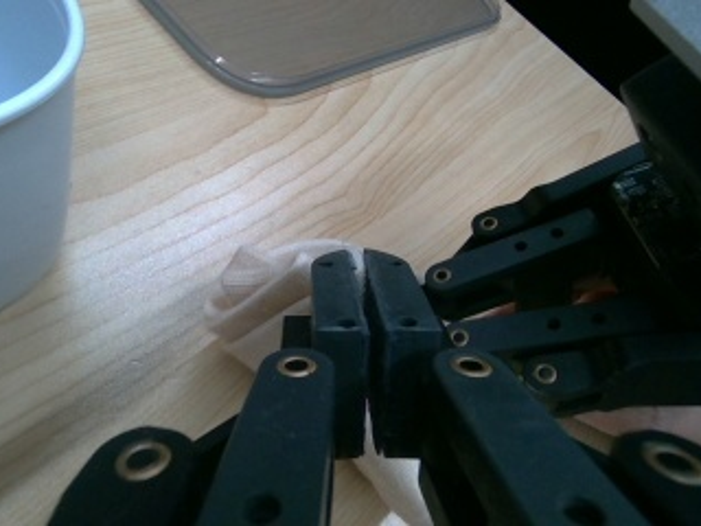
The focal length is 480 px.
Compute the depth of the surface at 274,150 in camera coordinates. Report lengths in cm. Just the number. 21.1
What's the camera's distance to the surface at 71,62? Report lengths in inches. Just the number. 3.3
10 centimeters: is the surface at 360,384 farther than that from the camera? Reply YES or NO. NO.
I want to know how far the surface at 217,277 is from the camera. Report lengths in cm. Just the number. 16.5
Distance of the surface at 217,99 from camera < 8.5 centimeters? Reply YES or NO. NO.
